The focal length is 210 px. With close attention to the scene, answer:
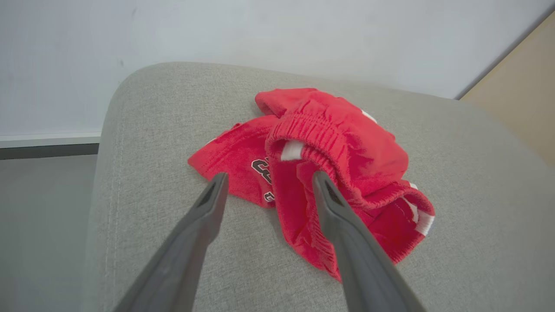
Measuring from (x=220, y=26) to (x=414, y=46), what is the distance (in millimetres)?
523

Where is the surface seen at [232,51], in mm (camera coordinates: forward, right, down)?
(461, -103, -231)

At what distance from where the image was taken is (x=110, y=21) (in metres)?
0.346

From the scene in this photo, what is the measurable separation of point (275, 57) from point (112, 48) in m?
0.330

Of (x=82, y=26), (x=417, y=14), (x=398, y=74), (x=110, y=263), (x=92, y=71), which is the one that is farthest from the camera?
(x=398, y=74)

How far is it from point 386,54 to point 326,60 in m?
0.182

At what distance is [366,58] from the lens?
582mm

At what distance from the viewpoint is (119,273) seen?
12.1 cm

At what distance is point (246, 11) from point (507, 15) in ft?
2.420

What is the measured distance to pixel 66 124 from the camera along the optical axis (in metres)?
0.454

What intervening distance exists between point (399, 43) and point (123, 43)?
0.651 m

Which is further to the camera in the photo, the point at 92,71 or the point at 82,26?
the point at 92,71

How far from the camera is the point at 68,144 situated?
463 millimetres

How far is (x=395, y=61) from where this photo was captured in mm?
613

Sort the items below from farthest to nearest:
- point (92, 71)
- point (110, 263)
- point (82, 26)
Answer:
point (92, 71), point (82, 26), point (110, 263)

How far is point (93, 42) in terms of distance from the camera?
35.9 cm

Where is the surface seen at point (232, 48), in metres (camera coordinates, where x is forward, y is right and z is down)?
(0.457, -0.102, -0.236)

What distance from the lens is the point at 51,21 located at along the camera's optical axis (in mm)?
305

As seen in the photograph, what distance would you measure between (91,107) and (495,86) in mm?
1139

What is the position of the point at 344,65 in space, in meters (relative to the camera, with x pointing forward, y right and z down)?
(0.576, 0.176, -0.249)

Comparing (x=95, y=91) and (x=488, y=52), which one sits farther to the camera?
(x=488, y=52)

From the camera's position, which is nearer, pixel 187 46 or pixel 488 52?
pixel 187 46

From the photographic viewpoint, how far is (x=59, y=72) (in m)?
0.377
